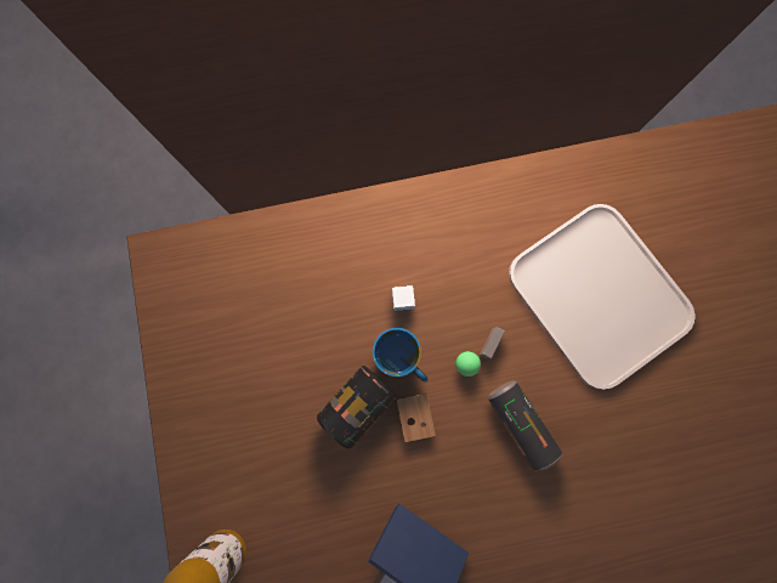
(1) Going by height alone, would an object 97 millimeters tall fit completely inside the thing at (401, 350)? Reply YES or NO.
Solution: NO.
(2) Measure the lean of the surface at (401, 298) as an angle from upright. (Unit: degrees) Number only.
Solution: 90
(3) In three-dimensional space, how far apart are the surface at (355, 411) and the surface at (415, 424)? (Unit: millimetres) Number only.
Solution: 111
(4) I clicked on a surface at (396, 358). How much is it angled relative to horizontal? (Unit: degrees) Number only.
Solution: 0
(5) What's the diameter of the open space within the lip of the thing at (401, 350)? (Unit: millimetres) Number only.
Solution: 68
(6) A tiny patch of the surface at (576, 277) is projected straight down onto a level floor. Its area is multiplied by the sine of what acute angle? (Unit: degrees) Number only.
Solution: 90
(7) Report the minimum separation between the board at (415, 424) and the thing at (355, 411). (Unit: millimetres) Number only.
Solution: 6
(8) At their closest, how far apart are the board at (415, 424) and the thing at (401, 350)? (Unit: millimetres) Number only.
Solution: 22
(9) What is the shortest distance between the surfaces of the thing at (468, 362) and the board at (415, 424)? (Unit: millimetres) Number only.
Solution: 62
